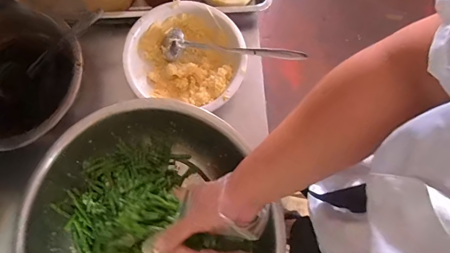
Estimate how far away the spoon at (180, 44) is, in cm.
64.0
